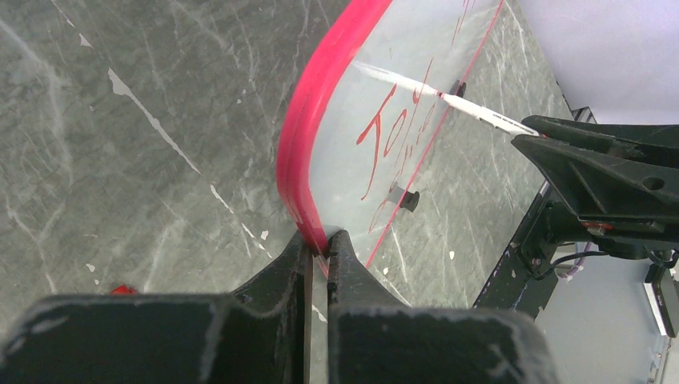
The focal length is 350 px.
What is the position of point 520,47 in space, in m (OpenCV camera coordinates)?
(0.302, -0.244, 0.570)

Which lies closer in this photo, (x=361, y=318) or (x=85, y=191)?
(x=361, y=318)

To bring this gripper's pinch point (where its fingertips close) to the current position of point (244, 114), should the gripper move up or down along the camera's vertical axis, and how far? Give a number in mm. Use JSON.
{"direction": "up", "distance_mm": 89}

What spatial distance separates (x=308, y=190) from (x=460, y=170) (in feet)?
1.287

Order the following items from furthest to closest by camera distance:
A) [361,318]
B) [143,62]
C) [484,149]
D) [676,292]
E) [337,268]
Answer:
1. [676,292]
2. [484,149]
3. [143,62]
4. [337,268]
5. [361,318]

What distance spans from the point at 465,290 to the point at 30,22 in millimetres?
489

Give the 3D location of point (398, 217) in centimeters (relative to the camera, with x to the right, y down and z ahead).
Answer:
(6.8, 2.6, 39.1)

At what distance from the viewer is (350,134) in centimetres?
12.7

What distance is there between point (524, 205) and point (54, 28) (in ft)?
1.903

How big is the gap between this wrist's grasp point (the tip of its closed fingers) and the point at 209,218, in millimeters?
169

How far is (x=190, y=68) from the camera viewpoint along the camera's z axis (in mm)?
288

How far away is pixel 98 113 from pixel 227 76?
10.5cm

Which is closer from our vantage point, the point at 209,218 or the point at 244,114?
the point at 209,218

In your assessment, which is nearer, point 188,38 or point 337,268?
point 337,268

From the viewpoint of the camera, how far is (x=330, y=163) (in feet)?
0.392

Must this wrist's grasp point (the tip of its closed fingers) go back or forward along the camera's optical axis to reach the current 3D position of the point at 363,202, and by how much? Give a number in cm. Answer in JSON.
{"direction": "forward", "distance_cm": 3.0}

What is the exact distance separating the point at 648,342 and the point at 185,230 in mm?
932

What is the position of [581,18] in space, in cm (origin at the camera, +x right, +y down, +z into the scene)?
(41.9, -30.3, 58.7)

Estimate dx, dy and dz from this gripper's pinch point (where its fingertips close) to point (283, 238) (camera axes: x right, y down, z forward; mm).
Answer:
(-44, 23, 168)

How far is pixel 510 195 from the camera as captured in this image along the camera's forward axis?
509mm

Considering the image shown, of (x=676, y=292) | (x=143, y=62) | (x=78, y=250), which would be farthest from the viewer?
(x=676, y=292)

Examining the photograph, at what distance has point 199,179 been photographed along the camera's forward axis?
0.284 meters

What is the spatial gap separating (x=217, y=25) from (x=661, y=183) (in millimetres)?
345

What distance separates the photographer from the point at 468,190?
1.508 ft

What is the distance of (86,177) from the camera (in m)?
0.244

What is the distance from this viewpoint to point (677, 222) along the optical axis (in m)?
0.202

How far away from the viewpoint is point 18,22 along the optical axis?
233 mm
